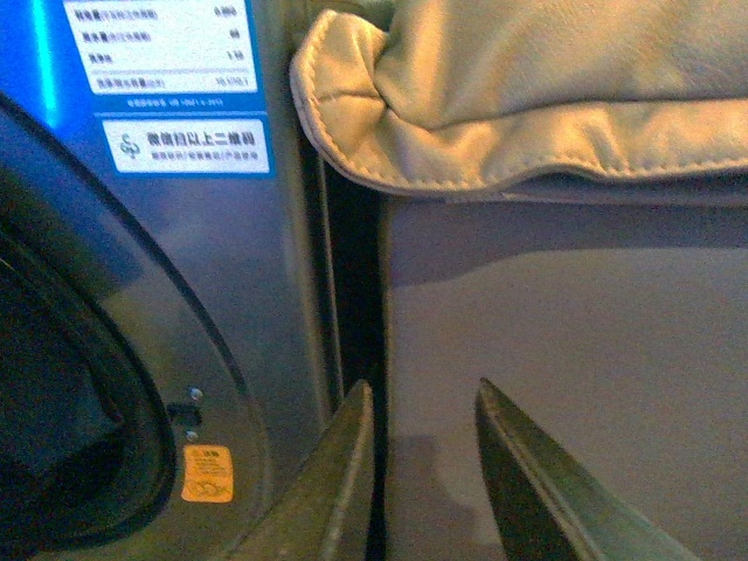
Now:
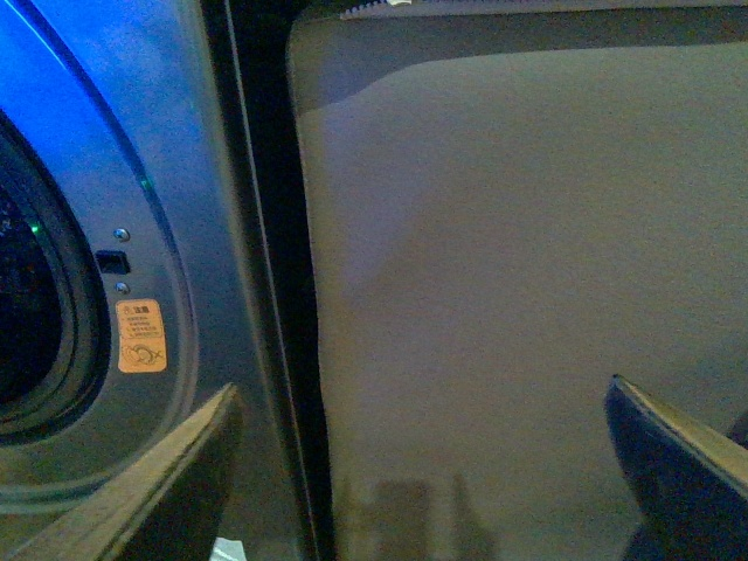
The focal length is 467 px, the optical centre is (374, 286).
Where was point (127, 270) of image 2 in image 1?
[199, 421]
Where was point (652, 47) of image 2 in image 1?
out of view
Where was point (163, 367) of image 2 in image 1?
[228, 499]
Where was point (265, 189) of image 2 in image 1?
[345, 347]
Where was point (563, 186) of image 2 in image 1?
[663, 360]
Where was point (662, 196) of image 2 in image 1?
out of view
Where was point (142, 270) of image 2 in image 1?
[214, 422]
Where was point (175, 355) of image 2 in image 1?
[242, 490]
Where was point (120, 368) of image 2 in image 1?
[183, 497]
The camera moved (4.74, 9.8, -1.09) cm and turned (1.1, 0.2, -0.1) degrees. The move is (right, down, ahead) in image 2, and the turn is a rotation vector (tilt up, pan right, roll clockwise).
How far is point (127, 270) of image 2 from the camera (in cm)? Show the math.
Same point in image 1: (199, 421)
Lens distortion: small
Corrected for the turn = (199, 421) rotated by (-1.1, -0.2, 0.1) degrees = (196, 431)
Shift in y = 431 - 270 = 161 px
Pixels from centre = 431 - 286 = 145 px
Depth = (focal length * move down - pixels from centre * move ahead) / shift = (467 * 9.8 - 145 * (-1.09)) / 161 = (4576.6 - (-158.05)) / 161 = 4734.65 / 161 = 29.4 cm
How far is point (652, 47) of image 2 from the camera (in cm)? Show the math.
Same point in image 1: out of view, so can't triangulate
Depth by eye ~ 21.7 cm
